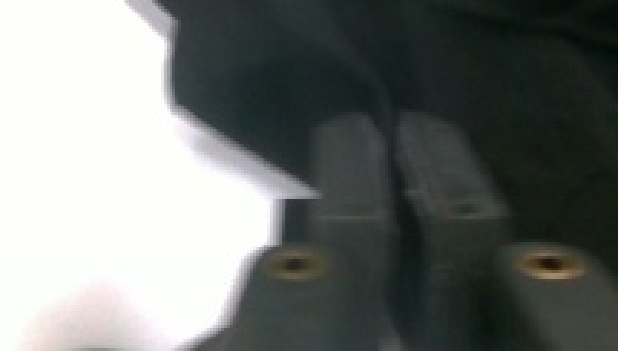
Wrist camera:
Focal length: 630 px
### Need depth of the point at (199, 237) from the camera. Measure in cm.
11.3

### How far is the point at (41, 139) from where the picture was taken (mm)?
130

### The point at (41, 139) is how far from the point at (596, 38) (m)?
0.108

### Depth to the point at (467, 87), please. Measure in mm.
106

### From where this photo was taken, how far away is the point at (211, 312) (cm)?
11.1

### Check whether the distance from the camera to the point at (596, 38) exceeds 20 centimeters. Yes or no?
No.

